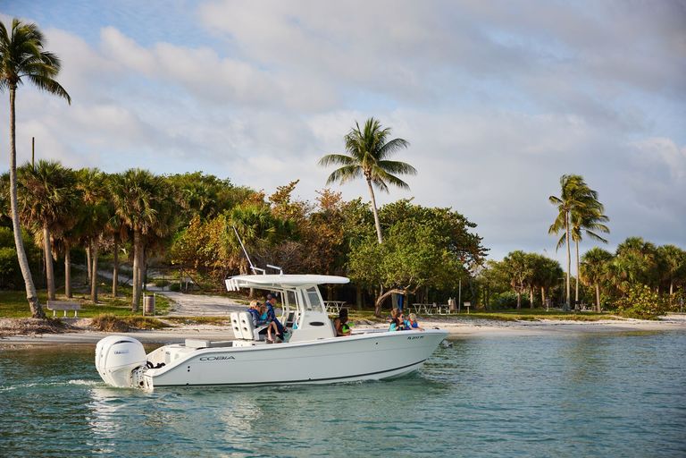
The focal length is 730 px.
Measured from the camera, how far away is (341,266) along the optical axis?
180ft

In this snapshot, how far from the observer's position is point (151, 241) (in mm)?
41094

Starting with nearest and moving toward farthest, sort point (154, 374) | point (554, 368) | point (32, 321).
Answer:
point (154, 374) → point (554, 368) → point (32, 321)

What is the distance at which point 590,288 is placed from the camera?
259 ft

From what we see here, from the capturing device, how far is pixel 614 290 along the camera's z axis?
7375 cm

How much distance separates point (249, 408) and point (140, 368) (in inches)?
122

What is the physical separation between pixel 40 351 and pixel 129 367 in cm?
1108

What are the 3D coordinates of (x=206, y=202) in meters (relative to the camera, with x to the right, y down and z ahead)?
(-11.71, -2.27, 62.44)

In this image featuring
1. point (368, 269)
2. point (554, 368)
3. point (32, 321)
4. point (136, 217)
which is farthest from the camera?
point (368, 269)

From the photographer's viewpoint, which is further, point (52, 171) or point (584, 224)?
point (584, 224)

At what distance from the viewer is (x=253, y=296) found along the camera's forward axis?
5159 cm

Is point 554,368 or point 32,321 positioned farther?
point 32,321

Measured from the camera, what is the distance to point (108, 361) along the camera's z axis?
57.4ft

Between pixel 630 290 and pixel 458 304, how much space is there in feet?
51.6

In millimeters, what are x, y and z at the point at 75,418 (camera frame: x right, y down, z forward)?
(-5641, 3983, 15312)

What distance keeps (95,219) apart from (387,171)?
63.7 feet

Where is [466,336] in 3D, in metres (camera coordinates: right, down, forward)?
(6.56, 5.71, 38.53)

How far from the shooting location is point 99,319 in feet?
107

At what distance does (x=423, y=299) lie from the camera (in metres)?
57.8

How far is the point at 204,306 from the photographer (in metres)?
43.3

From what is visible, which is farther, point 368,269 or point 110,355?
point 368,269

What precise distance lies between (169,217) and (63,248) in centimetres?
923

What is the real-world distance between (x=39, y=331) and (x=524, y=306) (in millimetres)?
56939
